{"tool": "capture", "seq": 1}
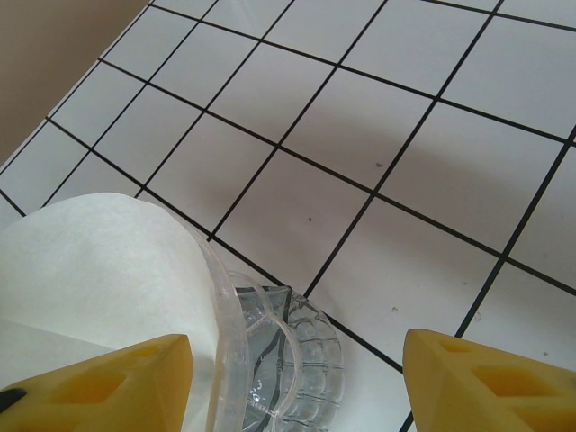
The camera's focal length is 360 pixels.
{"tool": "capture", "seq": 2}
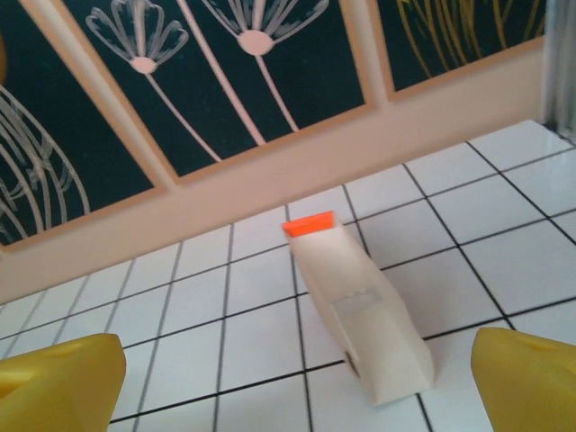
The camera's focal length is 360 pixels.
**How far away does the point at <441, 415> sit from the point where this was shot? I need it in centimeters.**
29.0

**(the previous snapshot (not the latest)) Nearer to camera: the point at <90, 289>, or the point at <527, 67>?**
point at <90, 289>

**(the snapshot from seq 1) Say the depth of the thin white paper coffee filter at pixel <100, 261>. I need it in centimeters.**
11.6

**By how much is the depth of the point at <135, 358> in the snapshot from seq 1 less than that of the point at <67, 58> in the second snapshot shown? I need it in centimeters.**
37.5

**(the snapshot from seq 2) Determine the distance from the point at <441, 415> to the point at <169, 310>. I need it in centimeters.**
36.9

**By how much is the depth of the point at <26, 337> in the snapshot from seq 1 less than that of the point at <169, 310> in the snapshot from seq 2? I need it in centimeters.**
38.5

